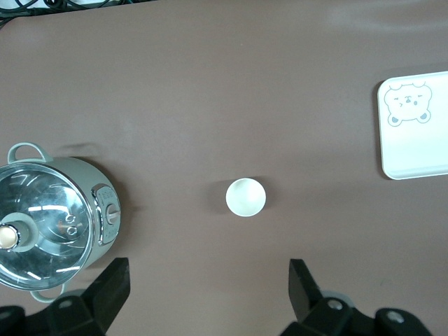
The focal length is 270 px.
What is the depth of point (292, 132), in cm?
60.2
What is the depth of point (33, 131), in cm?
61.6
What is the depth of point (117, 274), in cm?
13.4
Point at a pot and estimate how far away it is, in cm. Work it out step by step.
Pixel: (59, 204)
Opposite edges: (60, 157), (60, 284)
Apparent size = 284 - 157 = 127 px
Actual size: about 24.6 cm
Depth = focal length * actual size / apparent size = 270 * 24.6 / 127 = 52.3 cm
